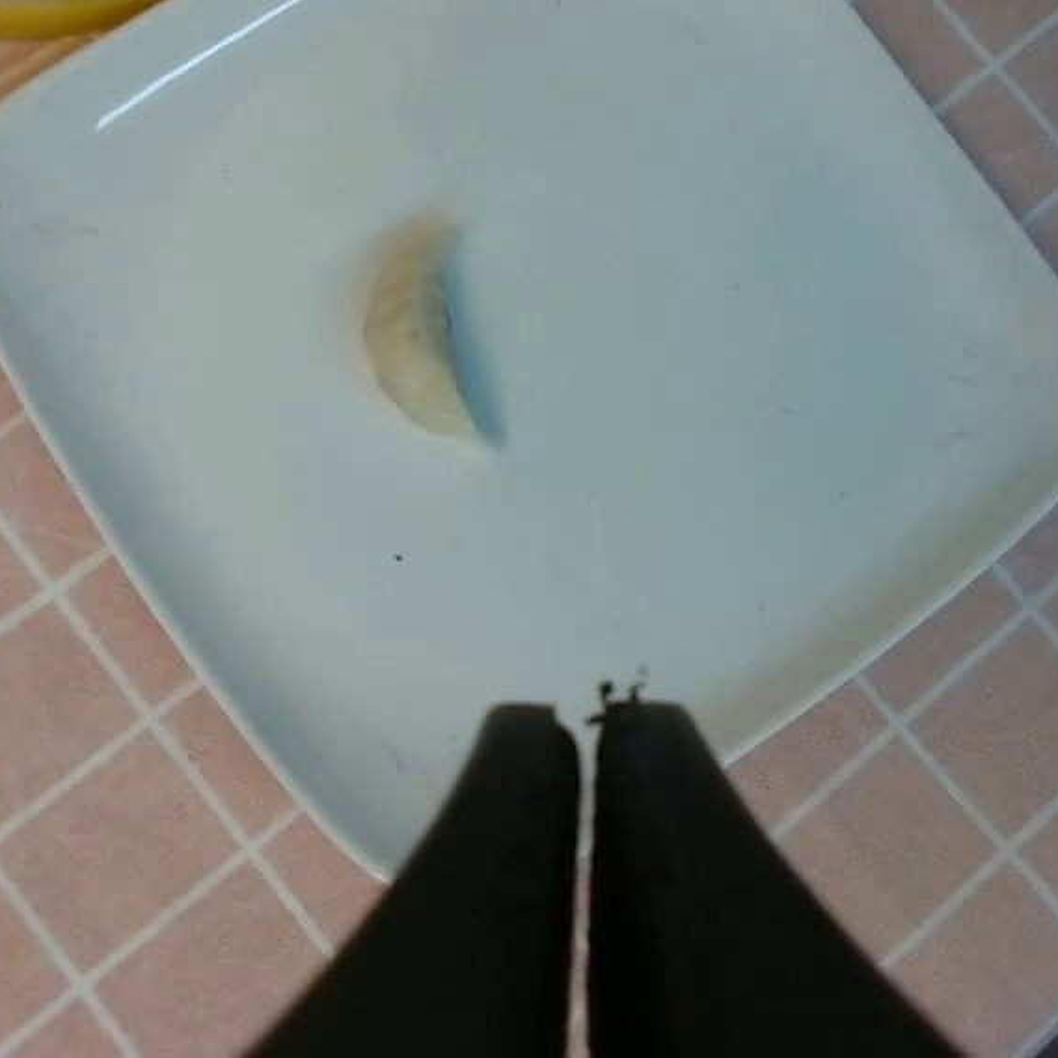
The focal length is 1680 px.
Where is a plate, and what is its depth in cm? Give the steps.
Location: (541, 49)
Opposite edges: (142, 589), (891, 62)
Span in the image = √((891 − 142)² + (589 − 62)²) = 916 px
True span ≈ 24.0 cm
Distance from the camera = focal length × true span ÷ span in the image = 1680 × 24.0 ÷ 916 = 44.0 cm
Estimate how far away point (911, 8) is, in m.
0.48
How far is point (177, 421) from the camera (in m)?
0.42
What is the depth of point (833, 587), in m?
0.43
